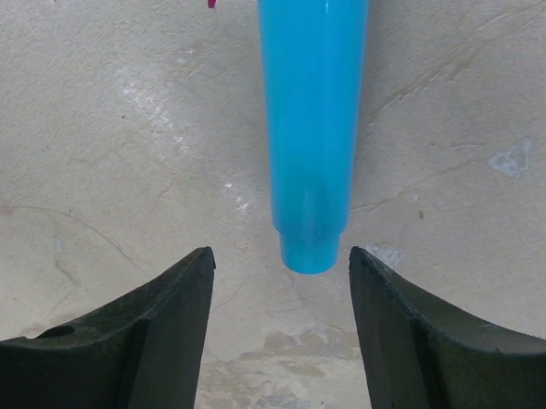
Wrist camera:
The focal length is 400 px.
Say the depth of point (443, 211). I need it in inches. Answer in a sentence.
Along the camera's viewing axis, point (443, 211) is 7.1 inches out.

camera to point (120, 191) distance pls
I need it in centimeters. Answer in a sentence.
The distance from the camera to point (120, 191) is 18.5 centimeters.

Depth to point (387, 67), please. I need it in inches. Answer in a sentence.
In this image, the depth of point (387, 67) is roughly 5.8 inches.

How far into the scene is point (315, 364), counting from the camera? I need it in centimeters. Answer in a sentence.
Point (315, 364) appears at a camera distance of 24.2 centimeters.

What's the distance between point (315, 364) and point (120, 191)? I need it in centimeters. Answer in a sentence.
Going straight from point (315, 364) to point (120, 191) covers 15.1 centimeters.

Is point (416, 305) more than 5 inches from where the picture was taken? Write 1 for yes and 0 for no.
0

